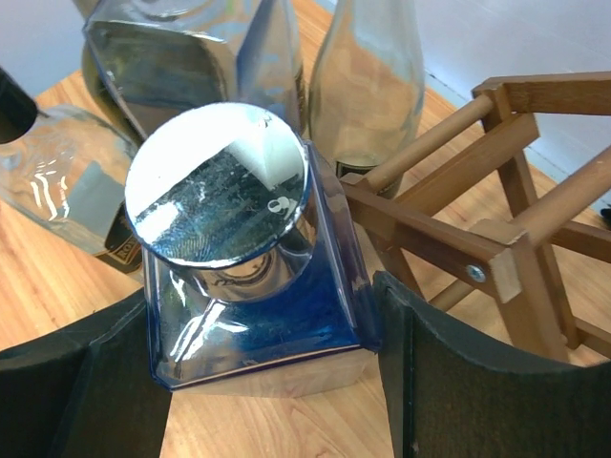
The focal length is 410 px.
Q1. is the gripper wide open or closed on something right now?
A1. it's closed on a blue bottle.

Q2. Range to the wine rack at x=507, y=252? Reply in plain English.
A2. Estimated at 13.9 cm.

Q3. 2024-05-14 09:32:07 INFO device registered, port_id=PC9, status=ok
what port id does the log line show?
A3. the port id is PC9.

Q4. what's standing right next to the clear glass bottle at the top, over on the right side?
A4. a wooden rack

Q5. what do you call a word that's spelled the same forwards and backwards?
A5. a palindrome

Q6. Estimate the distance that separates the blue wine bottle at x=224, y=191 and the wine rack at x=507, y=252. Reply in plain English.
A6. I get 10.7 cm.

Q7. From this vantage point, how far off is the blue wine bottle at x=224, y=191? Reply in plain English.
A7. It's about 7.1 cm away.

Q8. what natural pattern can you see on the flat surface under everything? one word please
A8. woodgrain

